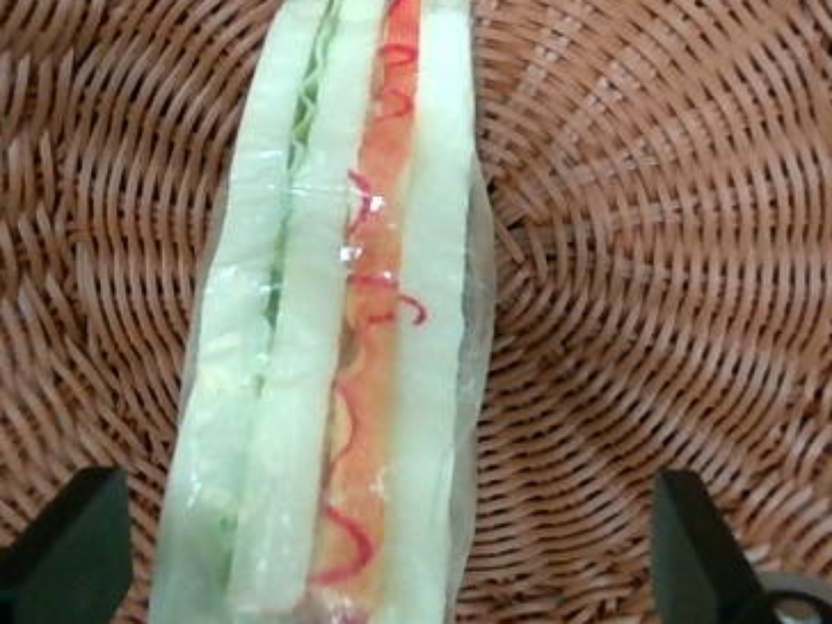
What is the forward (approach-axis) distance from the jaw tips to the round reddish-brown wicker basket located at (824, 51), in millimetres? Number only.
78
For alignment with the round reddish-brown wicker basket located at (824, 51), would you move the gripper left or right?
right
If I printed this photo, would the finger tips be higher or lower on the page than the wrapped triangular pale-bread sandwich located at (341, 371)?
lower
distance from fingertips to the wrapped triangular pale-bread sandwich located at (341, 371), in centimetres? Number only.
2.4
